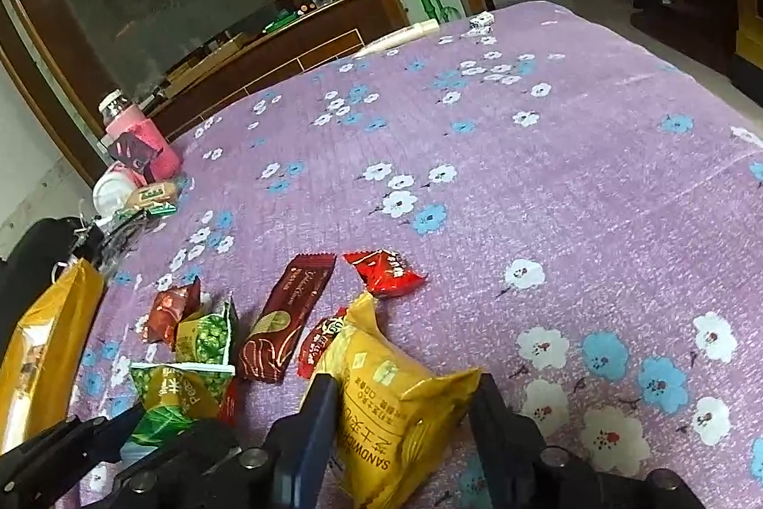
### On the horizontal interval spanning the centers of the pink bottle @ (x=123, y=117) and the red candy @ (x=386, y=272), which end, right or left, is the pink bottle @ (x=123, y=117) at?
left

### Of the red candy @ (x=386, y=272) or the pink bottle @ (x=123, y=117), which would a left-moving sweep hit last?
the pink bottle

